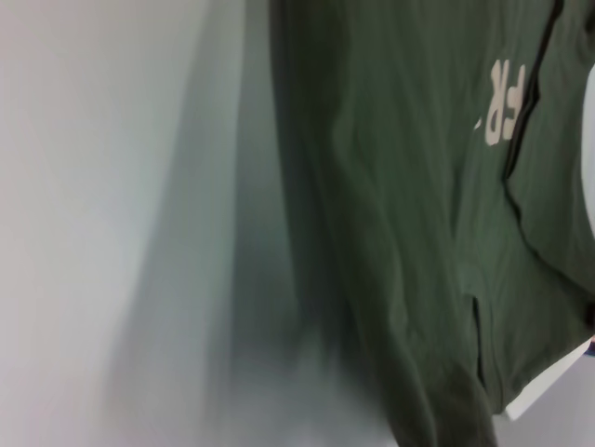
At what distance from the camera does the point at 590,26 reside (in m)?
0.476

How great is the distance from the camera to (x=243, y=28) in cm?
16.8
